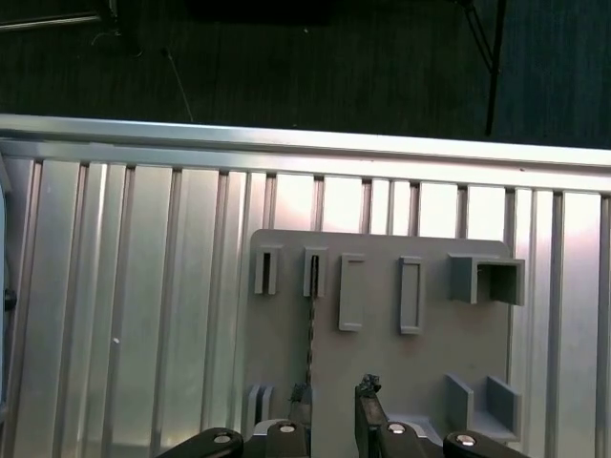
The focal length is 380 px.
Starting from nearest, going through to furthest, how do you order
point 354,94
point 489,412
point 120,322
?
point 489,412 < point 120,322 < point 354,94

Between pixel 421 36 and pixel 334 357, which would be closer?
pixel 334 357

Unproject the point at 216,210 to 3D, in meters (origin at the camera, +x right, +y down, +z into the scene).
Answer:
(-0.073, -0.020, 0.313)

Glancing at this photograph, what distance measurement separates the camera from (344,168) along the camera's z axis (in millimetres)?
315

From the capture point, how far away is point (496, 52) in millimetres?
986

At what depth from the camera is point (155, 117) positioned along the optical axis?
3.725 ft

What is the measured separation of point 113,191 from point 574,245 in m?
0.386

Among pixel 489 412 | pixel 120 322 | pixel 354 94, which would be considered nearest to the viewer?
pixel 489 412

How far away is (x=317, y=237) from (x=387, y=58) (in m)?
1.015

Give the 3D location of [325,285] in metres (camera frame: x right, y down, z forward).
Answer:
(0.016, 0.039, 0.286)

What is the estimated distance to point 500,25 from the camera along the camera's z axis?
3.095ft

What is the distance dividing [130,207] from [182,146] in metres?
0.067

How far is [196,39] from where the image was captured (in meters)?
1.151

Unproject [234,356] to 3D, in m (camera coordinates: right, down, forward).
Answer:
(-0.057, 0.099, 0.307)

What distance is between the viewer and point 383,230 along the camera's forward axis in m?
0.311

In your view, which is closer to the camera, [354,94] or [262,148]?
[262,148]

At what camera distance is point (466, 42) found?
113.7cm

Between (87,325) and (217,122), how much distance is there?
92.1 centimetres

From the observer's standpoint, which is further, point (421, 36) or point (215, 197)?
point (421, 36)

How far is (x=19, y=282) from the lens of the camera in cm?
30.7

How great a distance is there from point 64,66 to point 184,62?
1.236 feet

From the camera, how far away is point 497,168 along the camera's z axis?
12.42 inches

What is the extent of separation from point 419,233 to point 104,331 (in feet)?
0.889
